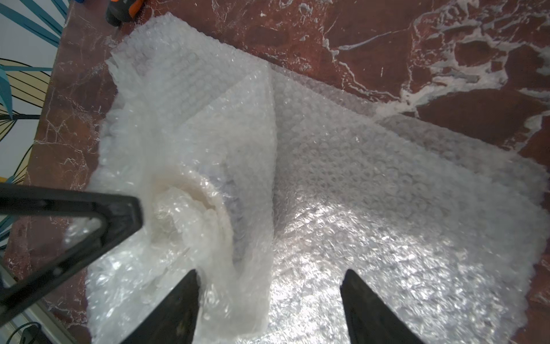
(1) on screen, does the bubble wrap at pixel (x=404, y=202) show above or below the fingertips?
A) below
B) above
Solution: B
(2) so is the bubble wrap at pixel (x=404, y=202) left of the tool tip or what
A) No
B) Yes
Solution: A
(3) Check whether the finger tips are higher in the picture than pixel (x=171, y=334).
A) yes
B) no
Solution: A
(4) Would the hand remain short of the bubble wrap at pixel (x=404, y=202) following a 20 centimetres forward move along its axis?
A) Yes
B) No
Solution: B
